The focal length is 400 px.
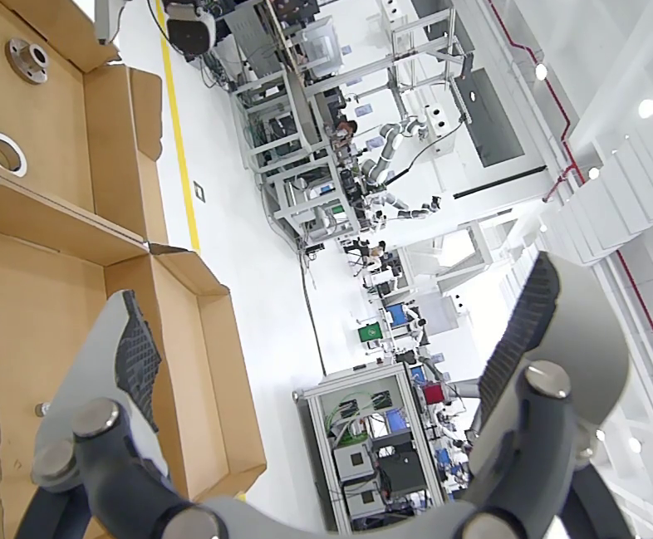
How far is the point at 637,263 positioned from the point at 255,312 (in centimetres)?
467.5

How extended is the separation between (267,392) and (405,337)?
3.89m

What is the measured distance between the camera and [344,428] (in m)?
3.00

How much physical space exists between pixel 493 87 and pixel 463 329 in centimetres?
368.8

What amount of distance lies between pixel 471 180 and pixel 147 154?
5631mm

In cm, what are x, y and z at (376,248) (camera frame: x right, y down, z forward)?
(71.8, -31.9, 614.0)

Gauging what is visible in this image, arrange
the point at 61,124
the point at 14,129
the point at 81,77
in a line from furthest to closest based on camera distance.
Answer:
the point at 81,77 → the point at 61,124 → the point at 14,129

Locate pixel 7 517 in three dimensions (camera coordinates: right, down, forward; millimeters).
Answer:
(-258, 200, 318)

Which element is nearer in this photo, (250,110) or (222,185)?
(222,185)

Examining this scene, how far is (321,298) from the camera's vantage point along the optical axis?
4857mm

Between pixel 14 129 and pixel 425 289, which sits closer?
pixel 14 129

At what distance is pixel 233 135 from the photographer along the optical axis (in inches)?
142.47

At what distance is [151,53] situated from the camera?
252.6 centimetres

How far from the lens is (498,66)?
5.68 metres

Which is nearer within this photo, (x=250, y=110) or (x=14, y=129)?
(x=14, y=129)

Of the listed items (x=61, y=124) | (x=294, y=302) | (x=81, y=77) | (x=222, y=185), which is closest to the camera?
(x=61, y=124)

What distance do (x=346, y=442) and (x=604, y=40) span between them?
4.69 m

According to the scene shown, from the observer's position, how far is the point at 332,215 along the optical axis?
4.50 meters

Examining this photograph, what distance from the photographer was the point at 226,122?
3.55 metres

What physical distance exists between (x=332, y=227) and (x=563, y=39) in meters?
3.49

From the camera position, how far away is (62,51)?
0.57 m

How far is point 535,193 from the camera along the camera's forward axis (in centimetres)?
565.6

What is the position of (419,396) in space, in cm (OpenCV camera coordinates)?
(70.5, 100.8, 310.9)
